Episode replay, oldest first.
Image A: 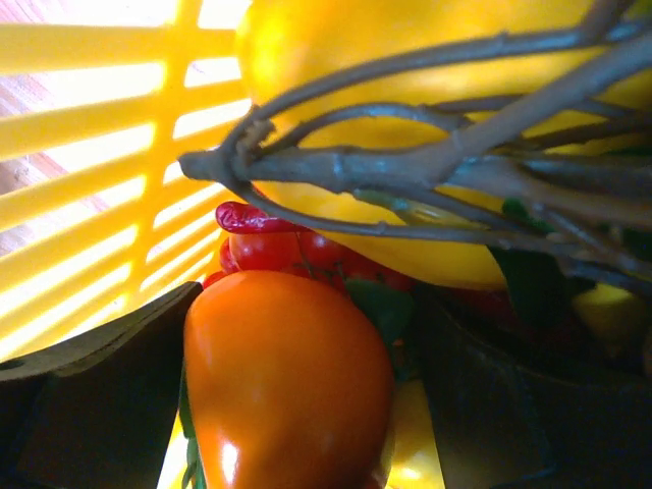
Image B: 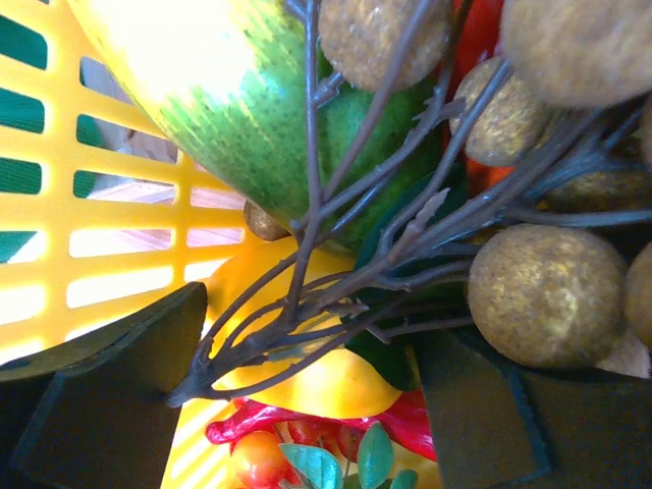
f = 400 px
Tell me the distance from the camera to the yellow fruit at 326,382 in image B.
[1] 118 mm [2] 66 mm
1

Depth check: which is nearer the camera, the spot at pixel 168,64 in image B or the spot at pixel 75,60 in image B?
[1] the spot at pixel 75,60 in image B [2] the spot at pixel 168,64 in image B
2

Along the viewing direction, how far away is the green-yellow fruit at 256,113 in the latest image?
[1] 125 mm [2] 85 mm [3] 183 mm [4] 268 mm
2

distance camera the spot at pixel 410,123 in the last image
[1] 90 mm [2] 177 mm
1

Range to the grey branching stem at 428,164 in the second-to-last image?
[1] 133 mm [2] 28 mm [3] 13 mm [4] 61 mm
4

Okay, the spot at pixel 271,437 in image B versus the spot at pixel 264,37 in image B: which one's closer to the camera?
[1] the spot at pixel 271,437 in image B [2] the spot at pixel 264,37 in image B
2

